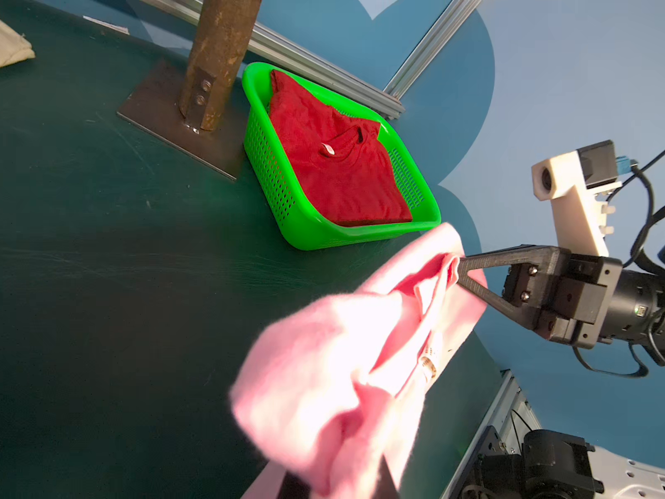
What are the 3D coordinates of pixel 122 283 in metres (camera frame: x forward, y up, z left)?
(0.254, -0.029, 0.185)

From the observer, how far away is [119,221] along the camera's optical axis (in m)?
0.28

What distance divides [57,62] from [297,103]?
0.847ft

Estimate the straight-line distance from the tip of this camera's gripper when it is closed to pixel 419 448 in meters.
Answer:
0.35

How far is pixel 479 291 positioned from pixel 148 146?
0.38m

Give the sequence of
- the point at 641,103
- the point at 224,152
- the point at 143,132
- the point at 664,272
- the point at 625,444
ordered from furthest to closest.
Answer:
the point at 625,444 > the point at 641,103 > the point at 224,152 > the point at 143,132 > the point at 664,272

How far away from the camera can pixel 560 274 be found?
0.21 metres

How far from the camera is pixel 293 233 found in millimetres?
368

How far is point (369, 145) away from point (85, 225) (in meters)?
0.45

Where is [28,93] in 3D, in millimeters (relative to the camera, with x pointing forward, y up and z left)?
(285, 138, 287)

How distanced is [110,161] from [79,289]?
0.432 feet

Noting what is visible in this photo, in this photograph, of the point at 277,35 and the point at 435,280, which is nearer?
the point at 435,280

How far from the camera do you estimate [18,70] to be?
290 mm

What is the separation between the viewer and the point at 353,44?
595mm

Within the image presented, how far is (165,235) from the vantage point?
29.6 centimetres

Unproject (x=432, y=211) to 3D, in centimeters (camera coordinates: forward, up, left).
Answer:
(54.0, 6.8, -19.7)

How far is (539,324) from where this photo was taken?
213mm

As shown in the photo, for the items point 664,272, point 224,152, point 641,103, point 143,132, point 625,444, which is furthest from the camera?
point 625,444

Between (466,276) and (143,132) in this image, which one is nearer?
(466,276)

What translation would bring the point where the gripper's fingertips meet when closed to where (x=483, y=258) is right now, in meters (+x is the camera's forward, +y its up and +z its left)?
(0.140, 0.047, -0.125)

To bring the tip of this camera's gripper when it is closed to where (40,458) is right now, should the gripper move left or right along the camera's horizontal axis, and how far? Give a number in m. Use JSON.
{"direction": "left", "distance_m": 0.193}

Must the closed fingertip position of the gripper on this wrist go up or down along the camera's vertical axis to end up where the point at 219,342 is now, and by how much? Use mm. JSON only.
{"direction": "down", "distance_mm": 31}

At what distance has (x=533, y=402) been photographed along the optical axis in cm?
60.3

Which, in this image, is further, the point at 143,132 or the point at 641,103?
the point at 641,103

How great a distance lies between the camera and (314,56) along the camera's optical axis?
54.1cm

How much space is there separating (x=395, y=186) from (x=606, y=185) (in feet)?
1.26

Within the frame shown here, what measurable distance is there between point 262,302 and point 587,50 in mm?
665
